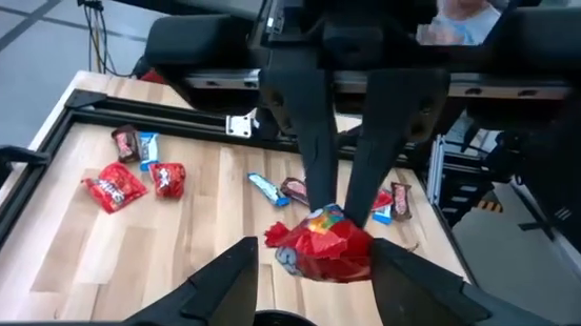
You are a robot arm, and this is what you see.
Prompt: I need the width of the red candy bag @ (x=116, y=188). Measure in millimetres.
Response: 68 millimetres.

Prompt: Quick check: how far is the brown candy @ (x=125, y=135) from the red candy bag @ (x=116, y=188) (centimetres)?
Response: 12.7 centimetres.

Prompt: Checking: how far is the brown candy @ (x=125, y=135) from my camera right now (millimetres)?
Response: 613 millimetres.

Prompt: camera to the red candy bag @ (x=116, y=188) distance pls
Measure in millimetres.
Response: 535 millimetres.

